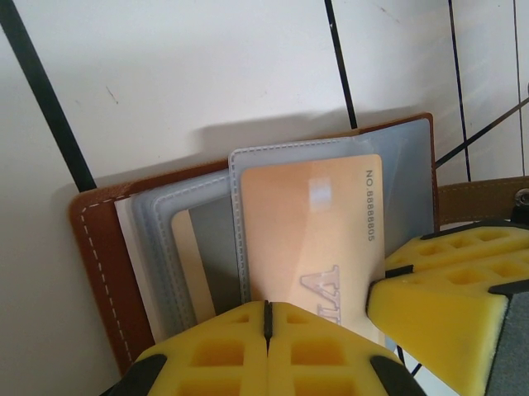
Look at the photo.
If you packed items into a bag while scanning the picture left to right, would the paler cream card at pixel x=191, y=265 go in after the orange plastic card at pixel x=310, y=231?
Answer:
No.
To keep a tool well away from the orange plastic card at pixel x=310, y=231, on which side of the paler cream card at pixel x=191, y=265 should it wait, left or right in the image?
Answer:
Left.
